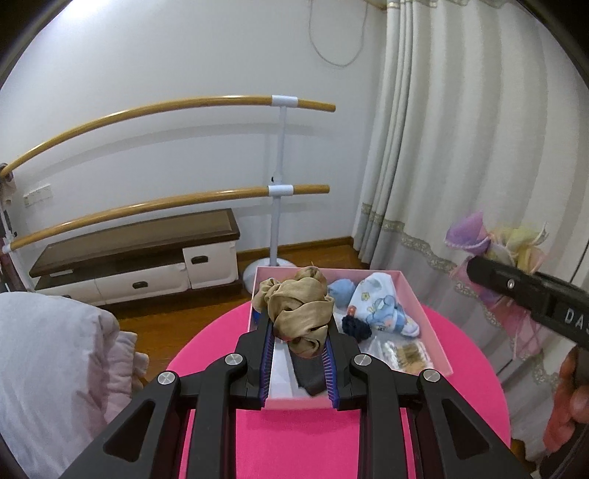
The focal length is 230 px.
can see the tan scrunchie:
Yes
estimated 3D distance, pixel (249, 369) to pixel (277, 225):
120 centimetres
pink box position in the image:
(427, 321)
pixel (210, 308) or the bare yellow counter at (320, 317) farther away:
Not in frame
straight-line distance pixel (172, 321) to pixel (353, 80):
185 centimetres
